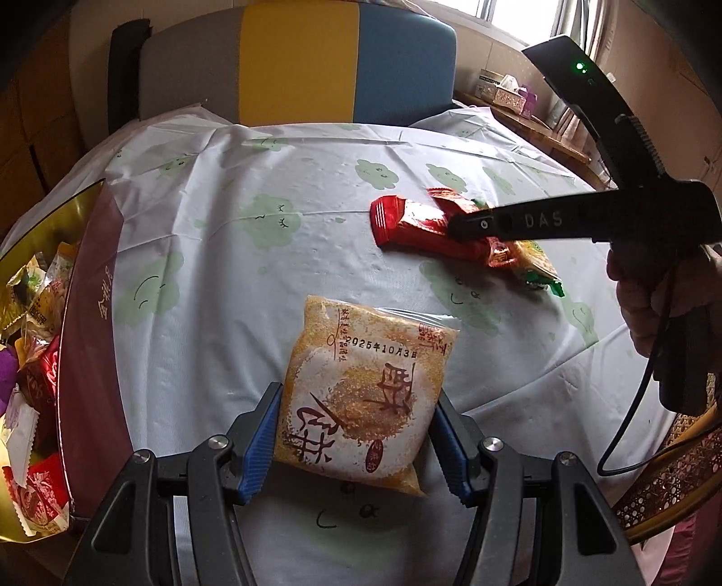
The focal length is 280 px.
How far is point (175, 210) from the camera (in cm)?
19.1
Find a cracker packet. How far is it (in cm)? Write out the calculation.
Pixel: (364, 375)
Opposite edges: (285, 378), (433, 410)
Span in the image = √((433 − 285)² + (410 − 378)²) = 151 px
Actual span ≈ 5.8 cm
Distance from the camera = focal length × actual span ÷ span in the image = 280 × 5.8 ÷ 151 = 10.8 cm
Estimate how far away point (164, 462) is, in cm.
6.2
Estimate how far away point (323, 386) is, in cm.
10.2
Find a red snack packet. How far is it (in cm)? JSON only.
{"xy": [400, 220], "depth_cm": 19.0}
